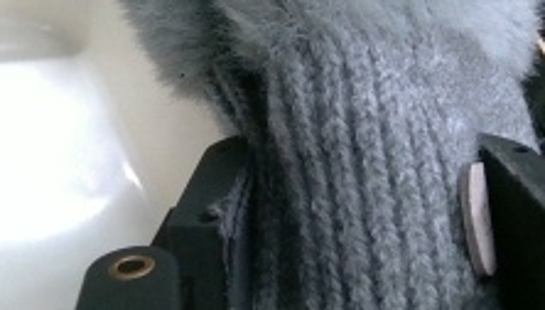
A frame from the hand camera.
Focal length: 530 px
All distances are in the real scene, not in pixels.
Work out how far the point at [406, 271] is from the point at [403, 185]. Answer: 13 millimeters
Which one is farther, camera-wise: the point at [67, 79] or the point at [406, 271]? Answer: the point at [67, 79]
Now determine: the point at [207, 75] or the point at [163, 139], which is farther from the camera? Answer: the point at [163, 139]
Find the real distance, not the image one, between the point at [207, 75] and the point at [163, 139]. Answer: 187 millimeters
Guess how far the point at [403, 185] is from the lens. Answer: 80 millimeters
distance from camera to the point at [352, 193]? Answer: 80 millimeters
What distance separates the point at [276, 193] from the camera? Answer: 89 millimeters
